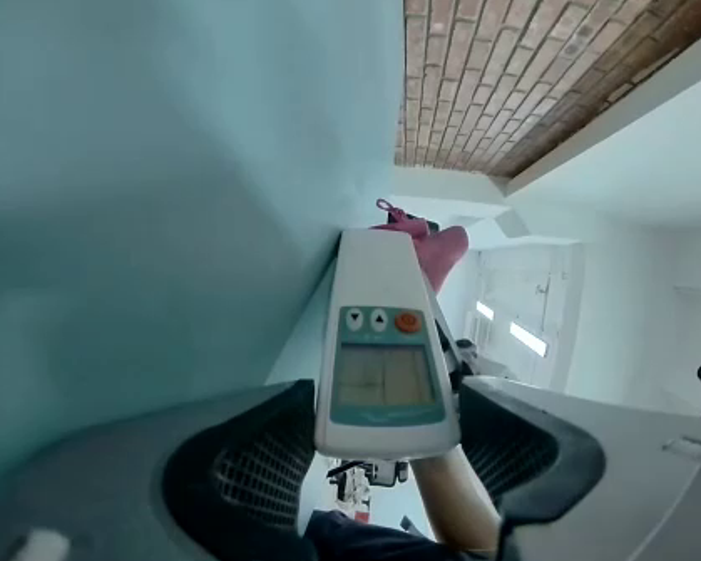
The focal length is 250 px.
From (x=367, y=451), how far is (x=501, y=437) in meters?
0.041

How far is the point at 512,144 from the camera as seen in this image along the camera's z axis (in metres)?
0.898

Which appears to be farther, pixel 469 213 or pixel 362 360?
pixel 469 213

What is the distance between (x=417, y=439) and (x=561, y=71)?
0.888 metres

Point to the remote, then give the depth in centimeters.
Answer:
(385, 357), 9.7 centimeters

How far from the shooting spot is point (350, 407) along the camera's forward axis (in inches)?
3.40

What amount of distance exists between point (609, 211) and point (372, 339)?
77.49 inches

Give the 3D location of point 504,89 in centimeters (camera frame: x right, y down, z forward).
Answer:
(46.5, -59.4, 56.9)

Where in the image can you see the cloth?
(422, 238)

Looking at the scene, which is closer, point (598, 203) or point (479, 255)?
point (598, 203)

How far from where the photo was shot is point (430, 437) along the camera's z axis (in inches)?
2.99

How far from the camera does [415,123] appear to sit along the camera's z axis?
90.3cm

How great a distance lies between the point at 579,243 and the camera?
4.287ft

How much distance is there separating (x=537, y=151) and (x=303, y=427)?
134.9 cm

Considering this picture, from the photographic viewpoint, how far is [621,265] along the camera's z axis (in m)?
1.204

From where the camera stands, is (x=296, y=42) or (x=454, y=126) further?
(x=454, y=126)

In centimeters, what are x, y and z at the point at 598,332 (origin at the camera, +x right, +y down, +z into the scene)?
(176.1, 42.6, 131.9)

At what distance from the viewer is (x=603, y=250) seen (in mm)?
1226

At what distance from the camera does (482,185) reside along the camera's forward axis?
52.73 inches
